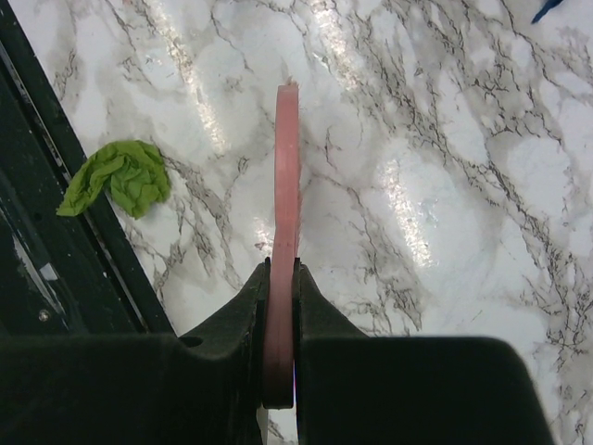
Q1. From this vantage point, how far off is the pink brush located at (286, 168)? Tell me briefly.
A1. The camera is 15.3 centimetres from the pink brush located at (286, 168).

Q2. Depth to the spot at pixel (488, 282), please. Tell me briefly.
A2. 29.6 centimetres, roughly.

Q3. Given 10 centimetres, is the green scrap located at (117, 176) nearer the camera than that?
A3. no

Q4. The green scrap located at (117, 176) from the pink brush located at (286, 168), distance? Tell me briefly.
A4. Around 19.7 centimetres.

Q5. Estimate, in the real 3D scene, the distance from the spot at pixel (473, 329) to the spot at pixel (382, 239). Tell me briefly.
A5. Just about 11.1 centimetres.

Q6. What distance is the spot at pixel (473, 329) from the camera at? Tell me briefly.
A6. Approximately 30.6 centimetres.

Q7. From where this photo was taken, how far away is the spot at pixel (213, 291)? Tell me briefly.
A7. 32.2 centimetres or so.

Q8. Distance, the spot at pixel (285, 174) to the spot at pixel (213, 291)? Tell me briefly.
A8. Approximately 20.0 centimetres.

